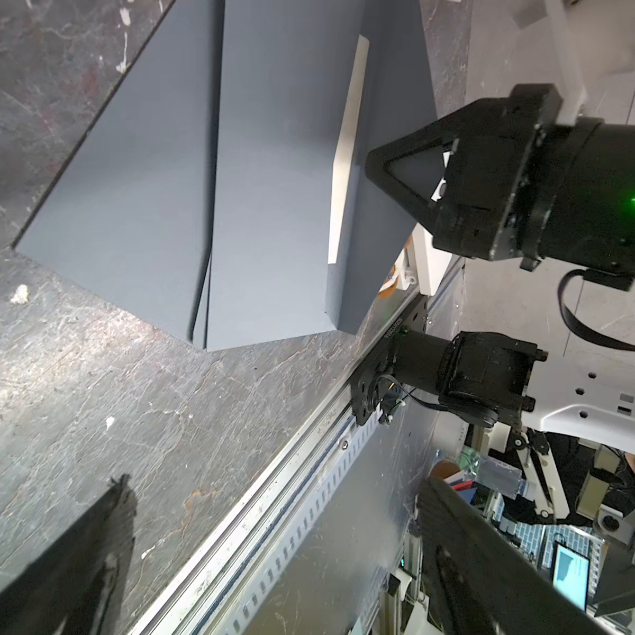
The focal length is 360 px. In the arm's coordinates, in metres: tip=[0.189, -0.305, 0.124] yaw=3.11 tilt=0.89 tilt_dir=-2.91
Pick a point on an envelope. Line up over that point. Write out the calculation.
Envelope: pixel (265, 192)
Spot straight below the gripper: (92, 377)
Gap right in the image ≈ 0.114 m
Gap up in the image ≈ 0.079 m
Image right, in the arm's axes = (cos(yaw), sin(yaw)) = (cos(3.11), sin(3.11)) = (-1.000, 0.032)
Image up, in the arm's axes = (-sin(yaw), cos(yaw)) = (-0.032, -1.000)
Move = gap right × image right + gap up × image up = 0.114 × (-1.000, 0.032) + 0.079 × (-0.032, -1.000) = (-0.117, -0.075) m
Target = tip + move = (0.189, -0.305) + (-0.117, -0.075) = (0.072, -0.380) m
Length of the move = √((-0.117)² + (-0.075)²) = 0.139 m
Lined up already (within 0.02 m)? 0.139 ≥ 0.02, so no
